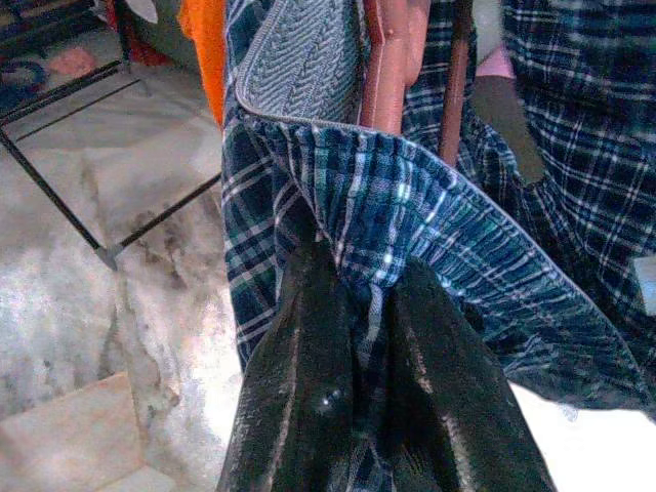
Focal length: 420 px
the surface at (599, 462) vs the surface at (176, 249) closest = the surface at (599, 462)
deeper of the surface at (43, 446) and the surface at (363, 418) = the surface at (43, 446)
farther item, the surface at (358, 169) vs the surface at (29, 443) = the surface at (29, 443)
the surface at (131, 380) camera distance = 83.6cm
the surface at (358, 169) to the surface at (43, 446) dist = 96.9cm
